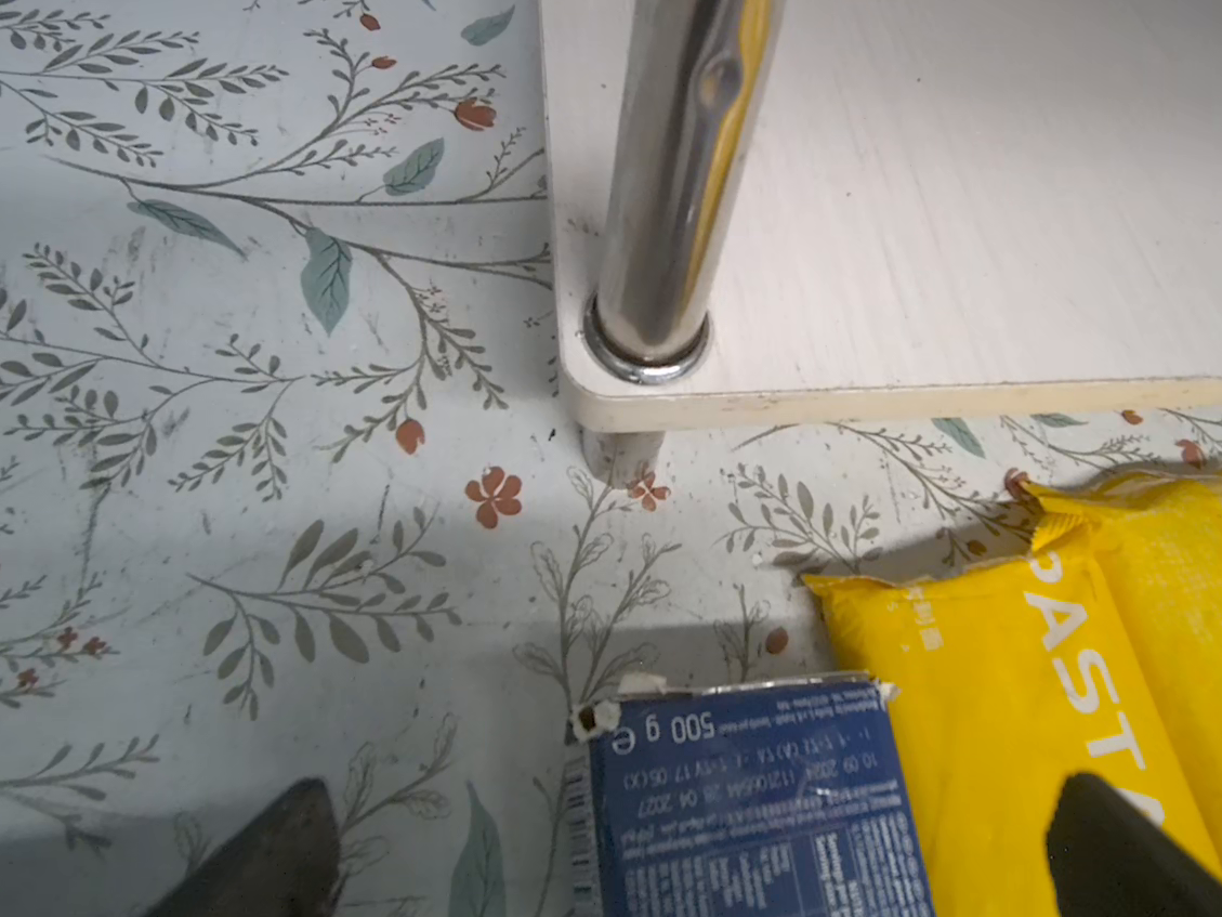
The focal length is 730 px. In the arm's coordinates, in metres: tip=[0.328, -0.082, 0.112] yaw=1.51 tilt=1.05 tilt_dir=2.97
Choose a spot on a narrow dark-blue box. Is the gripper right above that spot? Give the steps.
Narrow dark-blue box: pixel (753, 894)
Where the gripper would land: (635, 843)
Gap right in the image ≈ 0.025 m
Gap up in the image ≈ -0.009 m
Image right, in the arm's axes = (cos(yaw), sin(yaw)) = (cos(1.51), sin(1.51)) = (0.061, 0.998)
Image up, in the arm's axes = (-sin(yaw), cos(yaw)) = (-0.998, 0.061)
Move = gap right × image right + gap up × image up = 0.025 × (0.061, 0.998) + (-0.009) × (-0.998, 0.061) = (0.011, 0.024) m
Target = tip + move = (0.328, -0.082) + (0.011, 0.024) = (0.339, -0.058) m
Distance to move = √(0.011² + 0.024²) = 0.026 m
Lined up (within 0.02 m)? 0.026 ≥ 0.02, so no
